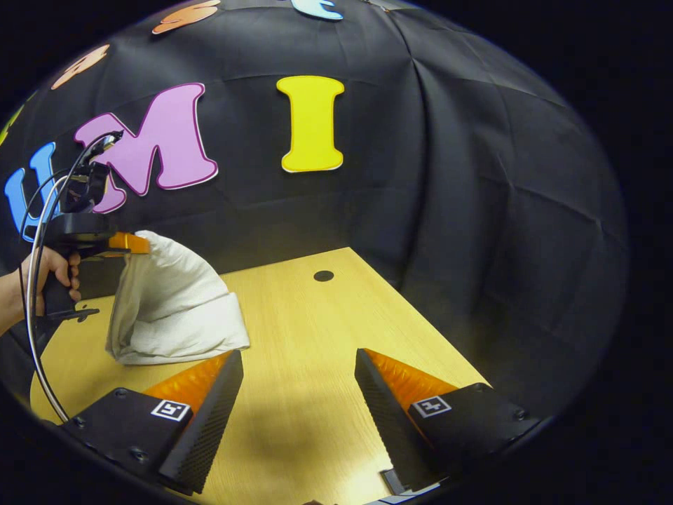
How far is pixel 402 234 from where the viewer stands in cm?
73.7

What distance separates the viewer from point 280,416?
9.26 inches

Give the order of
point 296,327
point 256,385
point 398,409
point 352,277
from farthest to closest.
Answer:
point 352,277
point 296,327
point 256,385
point 398,409

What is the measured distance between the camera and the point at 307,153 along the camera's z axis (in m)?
0.509

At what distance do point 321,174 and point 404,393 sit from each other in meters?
0.575

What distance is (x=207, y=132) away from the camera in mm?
377

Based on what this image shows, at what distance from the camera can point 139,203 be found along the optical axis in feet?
1.257

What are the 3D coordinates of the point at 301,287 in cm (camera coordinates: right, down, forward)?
(-8.6, 10.2, 55.6)

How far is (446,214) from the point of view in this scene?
62.5 centimetres

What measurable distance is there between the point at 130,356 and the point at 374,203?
80.9 cm

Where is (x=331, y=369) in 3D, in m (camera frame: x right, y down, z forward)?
(0.001, 0.217, 0.325)

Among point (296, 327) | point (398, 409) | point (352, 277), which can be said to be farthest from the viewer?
point (352, 277)

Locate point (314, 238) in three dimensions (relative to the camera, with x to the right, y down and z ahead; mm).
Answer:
(-67, -47, 682)

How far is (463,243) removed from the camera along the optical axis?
611 mm

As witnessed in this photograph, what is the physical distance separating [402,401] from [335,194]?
1.967 ft

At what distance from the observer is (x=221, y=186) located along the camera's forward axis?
0.471 m

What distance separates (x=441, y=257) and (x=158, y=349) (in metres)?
0.805

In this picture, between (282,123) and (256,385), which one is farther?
(282,123)

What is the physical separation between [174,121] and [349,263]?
633 mm

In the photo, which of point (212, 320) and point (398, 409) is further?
point (212, 320)

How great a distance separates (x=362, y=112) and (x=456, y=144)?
0.961 feet

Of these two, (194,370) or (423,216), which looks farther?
(423,216)

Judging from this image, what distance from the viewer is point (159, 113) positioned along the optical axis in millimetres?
286
